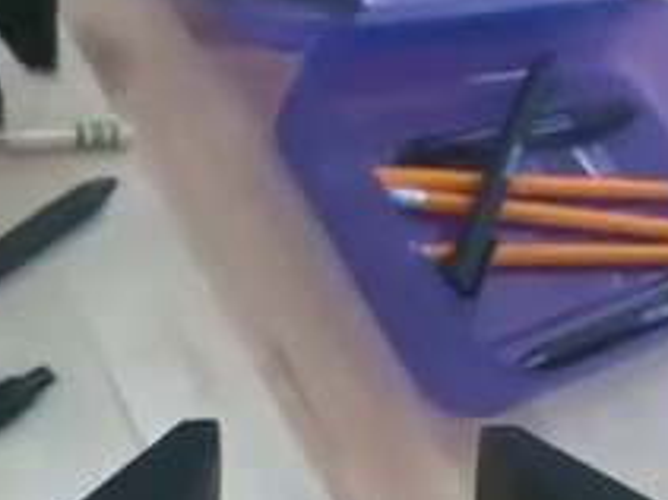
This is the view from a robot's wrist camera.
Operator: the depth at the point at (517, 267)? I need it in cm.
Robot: 37.9
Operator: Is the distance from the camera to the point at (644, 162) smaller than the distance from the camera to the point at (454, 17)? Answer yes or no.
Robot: No
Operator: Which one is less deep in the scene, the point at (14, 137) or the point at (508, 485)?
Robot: point at (508, 485)
